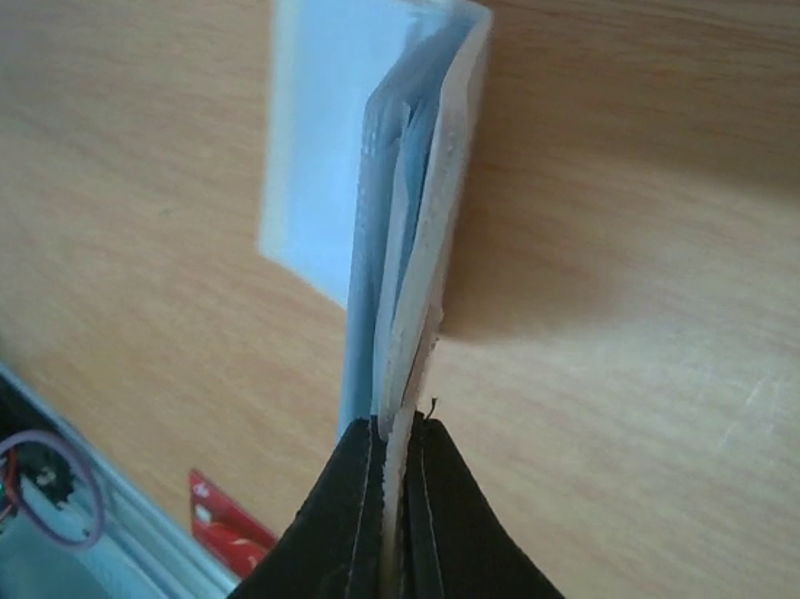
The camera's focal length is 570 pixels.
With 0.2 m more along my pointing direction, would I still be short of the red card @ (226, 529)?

Nope

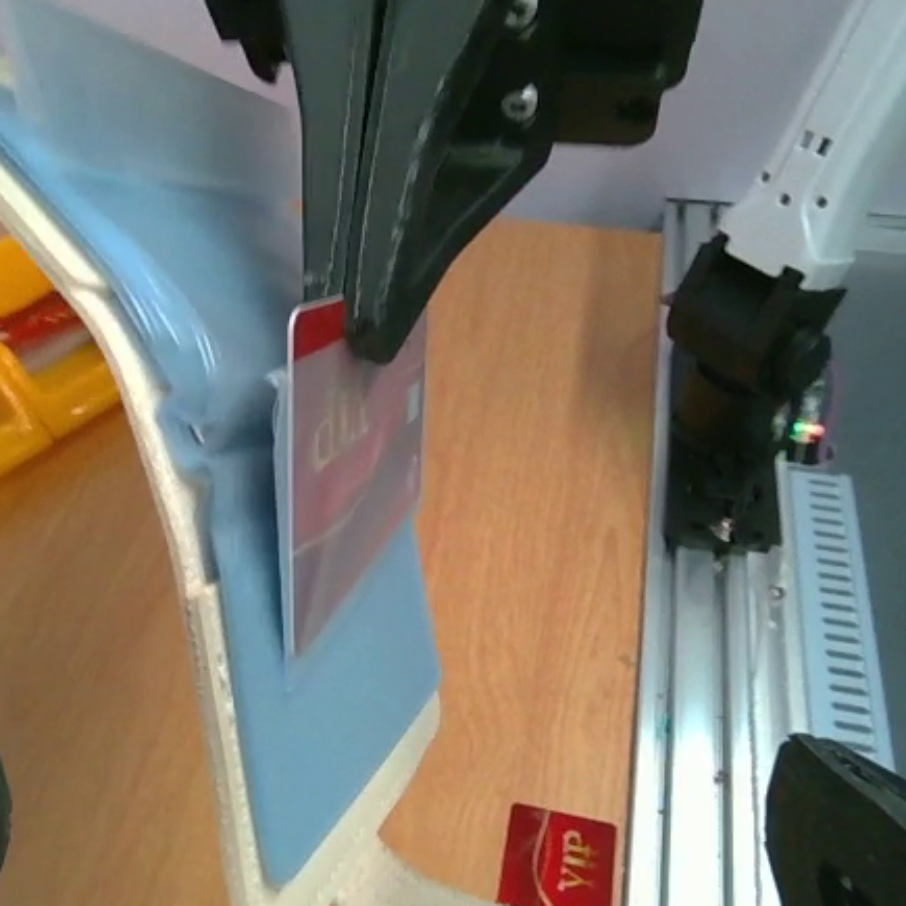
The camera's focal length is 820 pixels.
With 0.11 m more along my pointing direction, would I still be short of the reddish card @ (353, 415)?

Nope

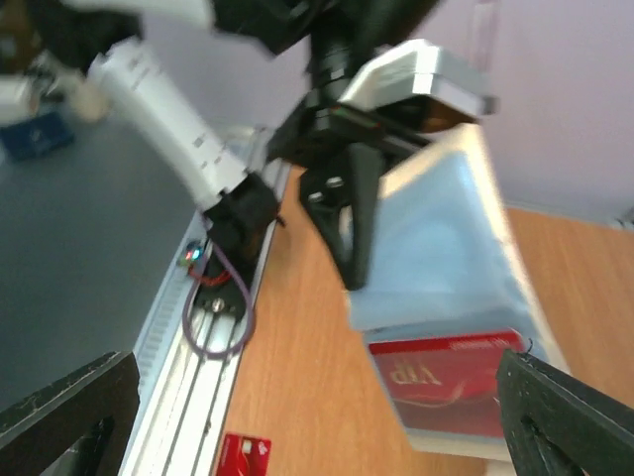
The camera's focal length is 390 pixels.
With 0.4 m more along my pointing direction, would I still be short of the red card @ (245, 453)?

Nope

